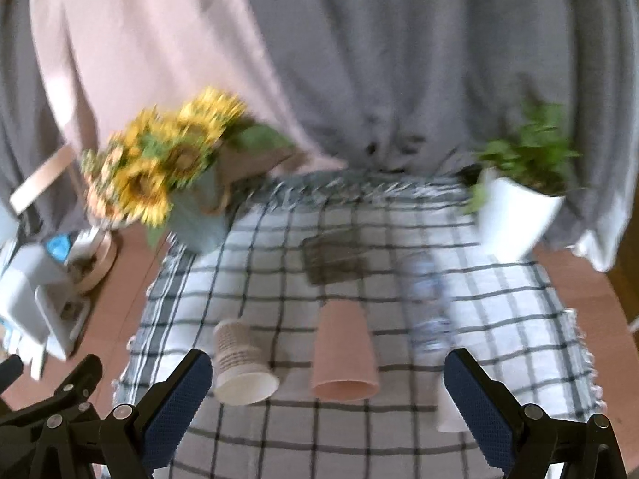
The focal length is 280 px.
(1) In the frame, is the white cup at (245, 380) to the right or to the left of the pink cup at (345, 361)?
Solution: Left.
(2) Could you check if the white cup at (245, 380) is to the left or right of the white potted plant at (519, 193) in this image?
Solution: Left.
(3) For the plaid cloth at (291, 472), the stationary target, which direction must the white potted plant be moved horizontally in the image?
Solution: Left.
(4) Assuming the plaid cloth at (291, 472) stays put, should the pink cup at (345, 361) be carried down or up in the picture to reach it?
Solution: Down.
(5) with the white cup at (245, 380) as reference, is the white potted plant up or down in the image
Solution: Up.
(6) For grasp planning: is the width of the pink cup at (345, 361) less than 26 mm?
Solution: No.
